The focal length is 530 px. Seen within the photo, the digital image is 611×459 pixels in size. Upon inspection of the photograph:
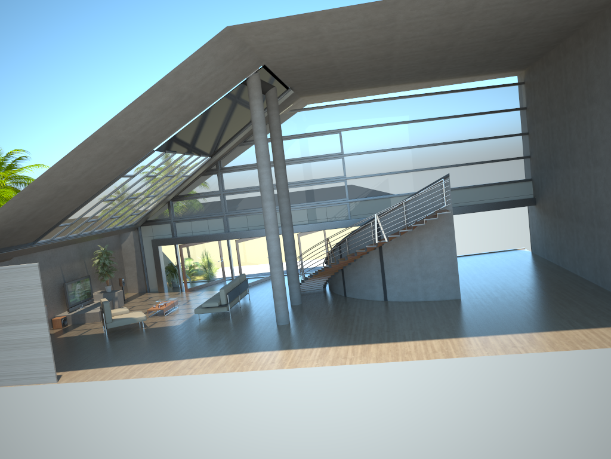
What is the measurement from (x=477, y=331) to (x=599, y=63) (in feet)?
24.8

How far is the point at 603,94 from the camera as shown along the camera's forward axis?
44.0ft

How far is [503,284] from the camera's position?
1649 cm

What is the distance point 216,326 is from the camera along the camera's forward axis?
15469mm

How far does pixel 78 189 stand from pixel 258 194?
8.21 metres

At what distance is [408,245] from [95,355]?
915cm

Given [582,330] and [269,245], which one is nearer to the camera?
[582,330]

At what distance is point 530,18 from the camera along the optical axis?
41.9ft

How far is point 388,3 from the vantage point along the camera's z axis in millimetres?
10377

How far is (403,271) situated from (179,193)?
1052 centimetres

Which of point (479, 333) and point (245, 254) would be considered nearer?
point (479, 333)

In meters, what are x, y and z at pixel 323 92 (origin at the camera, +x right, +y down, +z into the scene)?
(0.65, -5.09, 19.65)

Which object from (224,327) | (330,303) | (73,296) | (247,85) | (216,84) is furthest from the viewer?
(73,296)

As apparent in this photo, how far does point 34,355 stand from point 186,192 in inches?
422

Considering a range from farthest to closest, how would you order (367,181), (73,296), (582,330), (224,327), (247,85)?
(367,181) > (73,296) > (224,327) > (247,85) > (582,330)

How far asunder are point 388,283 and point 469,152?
7.51 meters

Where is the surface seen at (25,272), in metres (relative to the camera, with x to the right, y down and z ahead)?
(-6.28, 0.96, 11.86)

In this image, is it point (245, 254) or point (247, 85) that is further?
point (245, 254)

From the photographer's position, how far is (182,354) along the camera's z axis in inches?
515

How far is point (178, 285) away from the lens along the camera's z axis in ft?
77.0

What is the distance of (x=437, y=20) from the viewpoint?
11.9 metres

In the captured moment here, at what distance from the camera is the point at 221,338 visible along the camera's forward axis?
14123 millimetres

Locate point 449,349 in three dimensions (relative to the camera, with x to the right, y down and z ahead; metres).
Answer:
(3.04, 2.53, 11.15)
